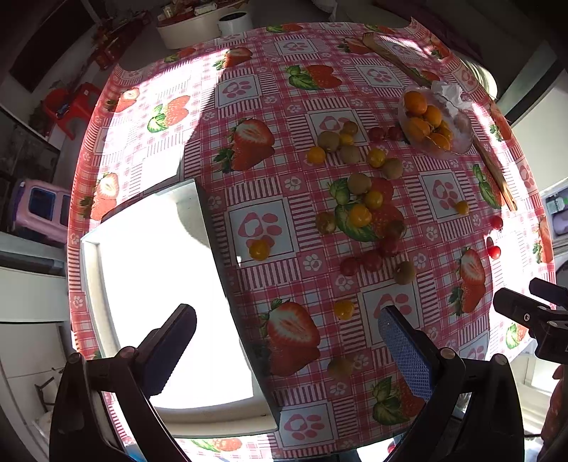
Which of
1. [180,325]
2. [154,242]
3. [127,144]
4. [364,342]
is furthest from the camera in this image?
[127,144]

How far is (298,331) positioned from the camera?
220 mm

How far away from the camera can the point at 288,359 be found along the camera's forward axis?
21.4cm

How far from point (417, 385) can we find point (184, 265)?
244 millimetres

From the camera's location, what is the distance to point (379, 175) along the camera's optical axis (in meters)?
0.247

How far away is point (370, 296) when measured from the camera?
222 millimetres

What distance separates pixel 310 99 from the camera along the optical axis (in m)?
0.274

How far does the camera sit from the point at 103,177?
0.265 meters

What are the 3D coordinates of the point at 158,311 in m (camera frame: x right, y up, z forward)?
(-0.155, -0.084, 0.224)

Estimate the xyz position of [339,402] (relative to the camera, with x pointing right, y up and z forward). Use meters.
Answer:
(0.062, -0.186, 0.200)

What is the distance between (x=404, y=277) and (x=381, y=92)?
0.965ft

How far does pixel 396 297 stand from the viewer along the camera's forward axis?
0.720ft

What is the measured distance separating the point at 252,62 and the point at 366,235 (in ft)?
1.192

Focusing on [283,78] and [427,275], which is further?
[283,78]

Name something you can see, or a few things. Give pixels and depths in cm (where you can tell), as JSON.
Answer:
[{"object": "strawberry tablecloth", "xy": [270, 92], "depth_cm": 28.0}, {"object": "glass bowl", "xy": [462, 140]}, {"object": "white tray", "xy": [92, 270]}]

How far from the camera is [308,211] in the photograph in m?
0.242

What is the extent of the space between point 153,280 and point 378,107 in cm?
39.8

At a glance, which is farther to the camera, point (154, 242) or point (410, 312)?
point (154, 242)
